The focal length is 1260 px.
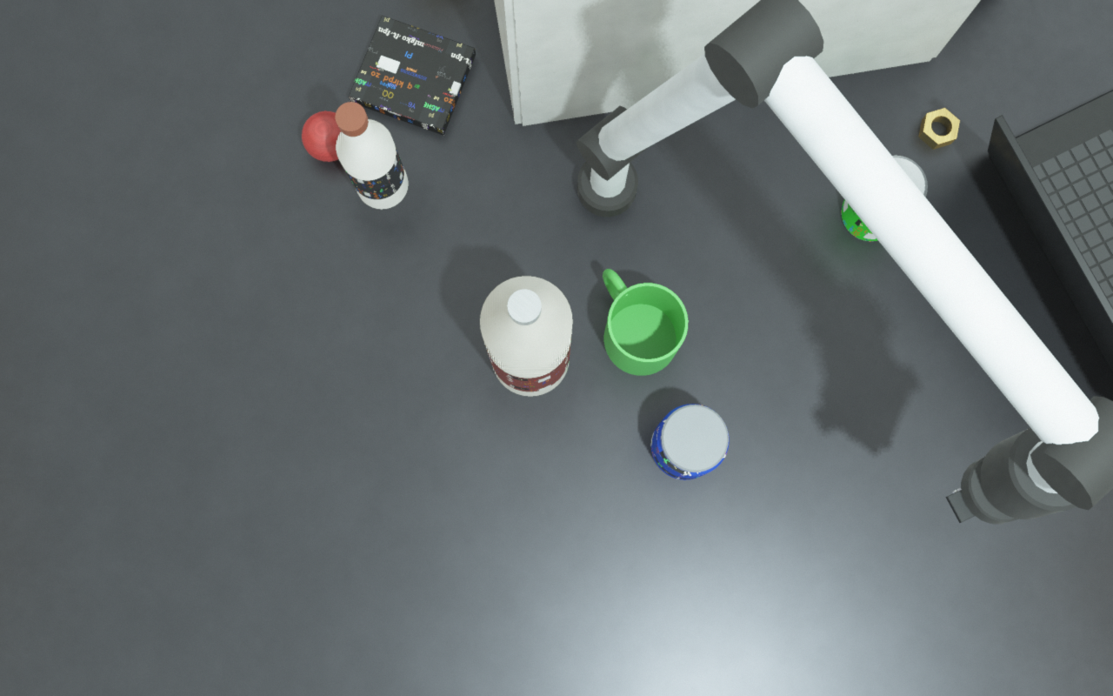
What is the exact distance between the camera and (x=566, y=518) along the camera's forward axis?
1.401m

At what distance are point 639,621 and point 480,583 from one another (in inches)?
7.07

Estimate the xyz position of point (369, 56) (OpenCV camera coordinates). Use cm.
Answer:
(-21.7, -33.7, 146.1)

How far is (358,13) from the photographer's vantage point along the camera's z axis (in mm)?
1492

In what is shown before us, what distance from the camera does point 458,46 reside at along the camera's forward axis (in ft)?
4.802

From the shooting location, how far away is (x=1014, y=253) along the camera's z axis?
1.449 m

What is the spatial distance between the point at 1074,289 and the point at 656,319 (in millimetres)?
452

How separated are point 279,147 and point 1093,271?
94.3 cm

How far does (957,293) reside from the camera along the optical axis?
82.1 cm

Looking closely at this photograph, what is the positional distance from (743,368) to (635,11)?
0.433 metres

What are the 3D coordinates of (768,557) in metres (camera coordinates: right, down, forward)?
(0.234, 0.231, 1.395)

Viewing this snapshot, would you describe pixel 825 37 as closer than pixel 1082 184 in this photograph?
Yes

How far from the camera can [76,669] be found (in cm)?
137.4

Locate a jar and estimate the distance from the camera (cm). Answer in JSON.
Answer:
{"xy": [689, 442], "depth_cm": 130.4}

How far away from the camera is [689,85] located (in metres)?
0.929

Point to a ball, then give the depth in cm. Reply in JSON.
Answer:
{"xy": [321, 136], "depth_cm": 141.1}

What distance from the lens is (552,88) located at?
136.7 cm
